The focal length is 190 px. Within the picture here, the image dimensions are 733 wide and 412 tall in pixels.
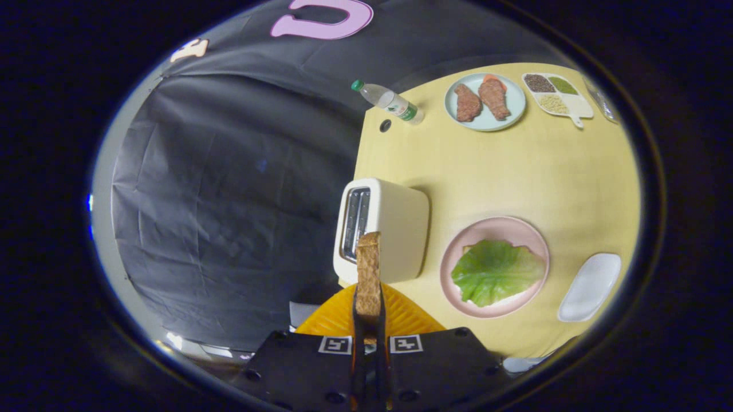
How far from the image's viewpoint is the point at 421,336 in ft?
0.22

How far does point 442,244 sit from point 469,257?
0.292 feet

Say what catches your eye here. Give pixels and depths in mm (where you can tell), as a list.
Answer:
- toaster (382,230)
- pink plate (495,225): 281 mm

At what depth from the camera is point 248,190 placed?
663mm

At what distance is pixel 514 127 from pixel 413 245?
0.36 meters

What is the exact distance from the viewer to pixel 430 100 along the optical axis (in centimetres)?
43.2

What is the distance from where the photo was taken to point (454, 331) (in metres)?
0.07

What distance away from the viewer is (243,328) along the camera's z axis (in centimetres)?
77.1

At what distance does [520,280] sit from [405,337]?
0.929 feet

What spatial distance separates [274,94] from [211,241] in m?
0.79

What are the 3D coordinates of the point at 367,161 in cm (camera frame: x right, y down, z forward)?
(-1.3, -20.6, 63.0)

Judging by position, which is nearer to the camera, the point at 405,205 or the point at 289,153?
the point at 405,205

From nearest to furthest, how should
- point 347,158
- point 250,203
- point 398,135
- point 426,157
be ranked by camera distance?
1. point 426,157
2. point 398,135
3. point 250,203
4. point 347,158

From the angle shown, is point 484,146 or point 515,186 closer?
point 515,186

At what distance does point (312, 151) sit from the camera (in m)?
0.76

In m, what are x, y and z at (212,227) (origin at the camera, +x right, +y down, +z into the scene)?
(-0.696, 0.071, 0.603)

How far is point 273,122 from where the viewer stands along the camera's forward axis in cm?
61.9

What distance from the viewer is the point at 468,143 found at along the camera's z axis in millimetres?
347
